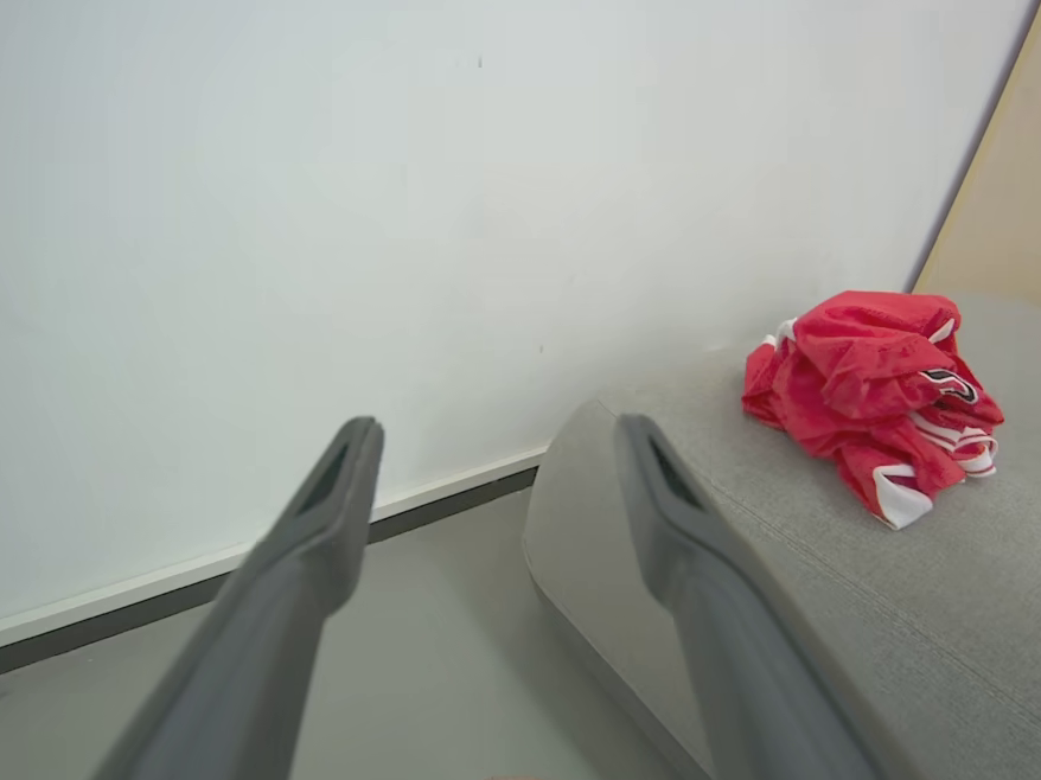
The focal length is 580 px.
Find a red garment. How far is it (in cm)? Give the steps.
Pixel: (866, 387)
Opposite edges: (818, 305), (934, 495)
Size in pixels = sqrt((934 - 818)^2 + (495 - 305)^2) = 223 px
True size: about 15.9 cm
Depth = focal length * true size / size in pixels = 580 * 15.9 / 223 = 41.4 cm
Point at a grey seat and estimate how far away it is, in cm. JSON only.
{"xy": [1029, 624], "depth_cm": 34.5}
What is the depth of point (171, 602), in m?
0.658
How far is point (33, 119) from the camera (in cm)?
40.6
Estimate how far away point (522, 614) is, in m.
0.736
